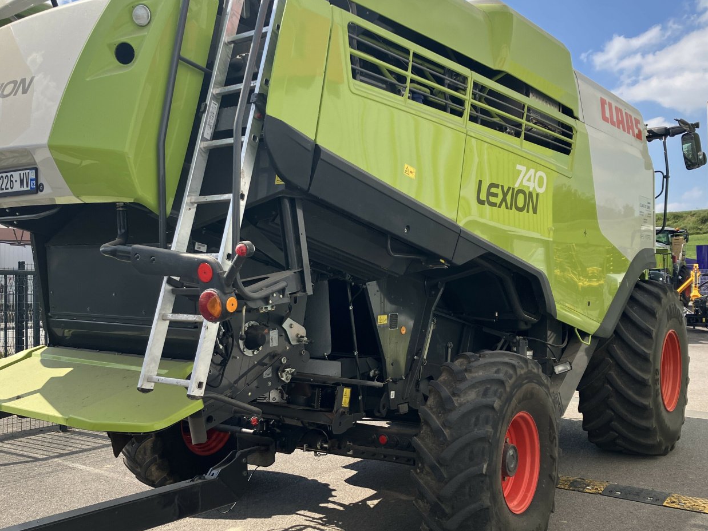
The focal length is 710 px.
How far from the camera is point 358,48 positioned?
3.67 metres

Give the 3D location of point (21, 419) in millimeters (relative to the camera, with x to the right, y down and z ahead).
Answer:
(-3738, 1727, 7847)

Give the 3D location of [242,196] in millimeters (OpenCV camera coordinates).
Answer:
(-496, -306, 3114)

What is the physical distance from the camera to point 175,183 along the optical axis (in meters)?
3.31

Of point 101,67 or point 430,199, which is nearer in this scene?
point 101,67

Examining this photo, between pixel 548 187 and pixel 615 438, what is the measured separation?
8.15ft

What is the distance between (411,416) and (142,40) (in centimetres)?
297

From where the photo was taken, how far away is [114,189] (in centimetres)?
315

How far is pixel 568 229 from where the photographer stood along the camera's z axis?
5128 millimetres

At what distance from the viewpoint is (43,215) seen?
358cm

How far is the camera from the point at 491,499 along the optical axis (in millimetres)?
3646

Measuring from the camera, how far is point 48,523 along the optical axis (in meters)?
2.65

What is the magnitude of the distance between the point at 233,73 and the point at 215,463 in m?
2.94

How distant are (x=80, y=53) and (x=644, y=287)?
506 centimetres

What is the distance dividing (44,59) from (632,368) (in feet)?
16.1

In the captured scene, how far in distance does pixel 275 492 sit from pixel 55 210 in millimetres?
2768

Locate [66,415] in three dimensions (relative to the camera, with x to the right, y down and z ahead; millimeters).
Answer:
(-1258, 656, 3057)

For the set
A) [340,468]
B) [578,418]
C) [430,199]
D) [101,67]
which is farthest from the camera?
[578,418]

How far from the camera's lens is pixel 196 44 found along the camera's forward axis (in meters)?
3.32

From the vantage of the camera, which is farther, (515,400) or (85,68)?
(515,400)

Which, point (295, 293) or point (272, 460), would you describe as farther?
point (272, 460)

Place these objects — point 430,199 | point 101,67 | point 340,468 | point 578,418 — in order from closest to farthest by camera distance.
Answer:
point 101,67
point 430,199
point 340,468
point 578,418

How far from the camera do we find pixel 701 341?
62.7ft
